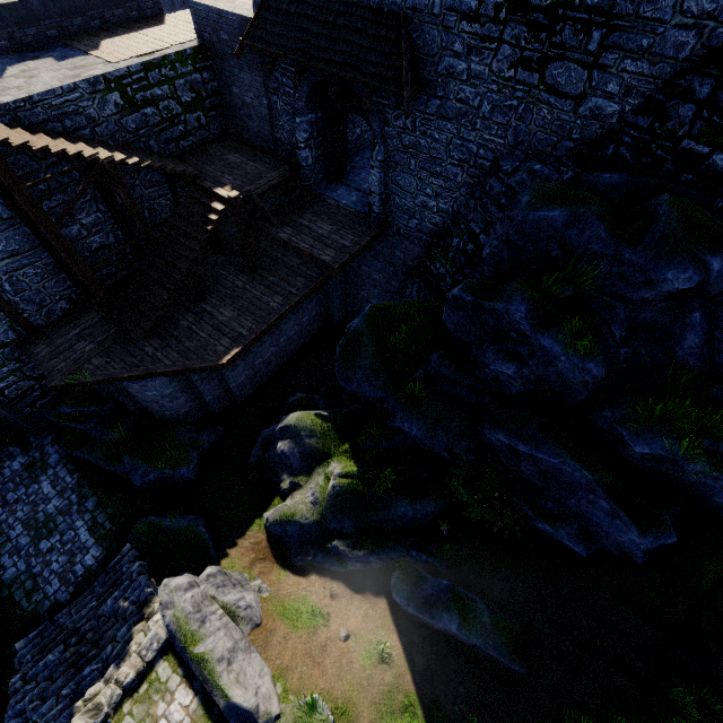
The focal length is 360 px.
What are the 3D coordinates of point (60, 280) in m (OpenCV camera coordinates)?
(-10.36, -2.78, 12.45)

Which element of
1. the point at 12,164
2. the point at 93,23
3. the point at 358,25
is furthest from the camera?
the point at 93,23

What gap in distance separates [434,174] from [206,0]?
9.45 meters

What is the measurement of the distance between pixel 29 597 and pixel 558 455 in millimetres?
15812

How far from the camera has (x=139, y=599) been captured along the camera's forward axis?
33.0 feet

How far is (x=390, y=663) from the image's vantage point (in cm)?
946

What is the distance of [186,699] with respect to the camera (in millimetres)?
8383

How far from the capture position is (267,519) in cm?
1212

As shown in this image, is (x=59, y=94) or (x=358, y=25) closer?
(x=358, y=25)

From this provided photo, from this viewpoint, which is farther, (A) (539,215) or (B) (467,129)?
(B) (467,129)

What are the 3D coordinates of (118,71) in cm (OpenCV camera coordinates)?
(-731, -870, 1085)

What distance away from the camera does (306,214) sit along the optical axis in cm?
1322

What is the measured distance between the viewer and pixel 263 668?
8.71 m

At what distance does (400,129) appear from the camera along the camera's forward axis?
1052cm

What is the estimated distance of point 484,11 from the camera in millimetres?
7715

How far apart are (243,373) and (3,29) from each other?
41.6 ft

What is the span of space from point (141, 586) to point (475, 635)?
30.1 feet

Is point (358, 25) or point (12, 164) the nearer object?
point (358, 25)

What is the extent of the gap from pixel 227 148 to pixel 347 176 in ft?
15.5

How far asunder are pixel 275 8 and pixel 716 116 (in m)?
10.9

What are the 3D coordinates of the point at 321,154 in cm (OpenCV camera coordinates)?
(-152, -784, 1368)

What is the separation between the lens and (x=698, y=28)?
20.4 feet

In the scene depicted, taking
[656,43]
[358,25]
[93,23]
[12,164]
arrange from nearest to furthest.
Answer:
[656,43] < [358,25] < [12,164] < [93,23]
